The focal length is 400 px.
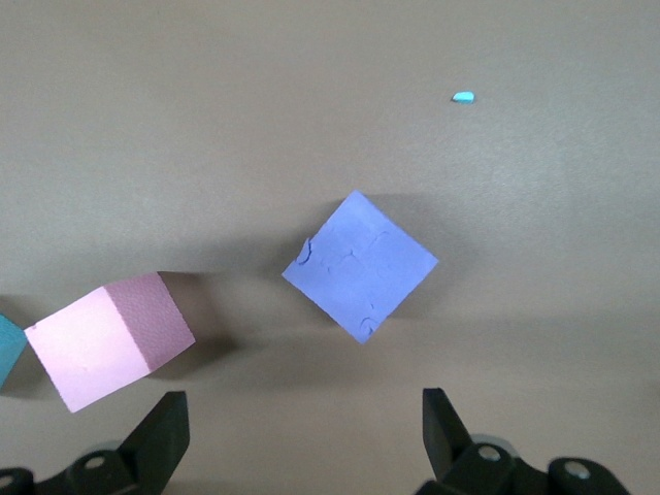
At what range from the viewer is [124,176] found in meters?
0.288

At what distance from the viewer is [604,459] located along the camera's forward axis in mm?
263

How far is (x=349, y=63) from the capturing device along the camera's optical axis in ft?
0.859

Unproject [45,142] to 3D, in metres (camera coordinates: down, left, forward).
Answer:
(-0.079, 0.213, 0.294)

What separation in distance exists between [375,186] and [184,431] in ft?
0.601

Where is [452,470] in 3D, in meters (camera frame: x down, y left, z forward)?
(0.055, -0.030, 0.097)

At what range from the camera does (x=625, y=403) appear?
0.259 m

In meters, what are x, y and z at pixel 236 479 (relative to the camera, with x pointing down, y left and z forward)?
(0.172, 0.072, 0.297)

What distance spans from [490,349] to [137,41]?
32.3cm

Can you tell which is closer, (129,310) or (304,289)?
(304,289)

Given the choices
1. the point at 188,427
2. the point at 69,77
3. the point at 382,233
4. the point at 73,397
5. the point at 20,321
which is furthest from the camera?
the point at 20,321

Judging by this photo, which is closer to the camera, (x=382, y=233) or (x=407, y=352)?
(x=382, y=233)

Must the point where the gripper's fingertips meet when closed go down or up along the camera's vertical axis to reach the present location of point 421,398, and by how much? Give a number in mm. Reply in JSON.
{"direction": "down", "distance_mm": 44}

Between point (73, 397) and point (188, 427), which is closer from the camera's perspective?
point (188, 427)

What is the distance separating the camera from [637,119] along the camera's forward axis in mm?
244

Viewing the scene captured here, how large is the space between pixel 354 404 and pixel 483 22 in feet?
0.878

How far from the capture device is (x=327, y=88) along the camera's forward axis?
0.265 metres

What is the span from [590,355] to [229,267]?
0.250 metres

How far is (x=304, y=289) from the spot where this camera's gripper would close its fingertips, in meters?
0.067

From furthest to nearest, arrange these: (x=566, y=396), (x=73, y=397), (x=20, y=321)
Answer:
(x=20, y=321)
(x=566, y=396)
(x=73, y=397)

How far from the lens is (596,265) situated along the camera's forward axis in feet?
0.832

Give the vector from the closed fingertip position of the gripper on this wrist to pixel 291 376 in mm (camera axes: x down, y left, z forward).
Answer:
(32, 18, 122)

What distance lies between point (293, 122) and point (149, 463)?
0.707ft

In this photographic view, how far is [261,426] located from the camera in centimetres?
29.1

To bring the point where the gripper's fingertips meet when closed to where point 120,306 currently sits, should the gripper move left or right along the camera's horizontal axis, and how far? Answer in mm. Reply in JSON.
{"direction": "left", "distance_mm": 116}

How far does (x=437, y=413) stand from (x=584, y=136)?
212 millimetres

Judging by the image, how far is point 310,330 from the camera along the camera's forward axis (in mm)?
281
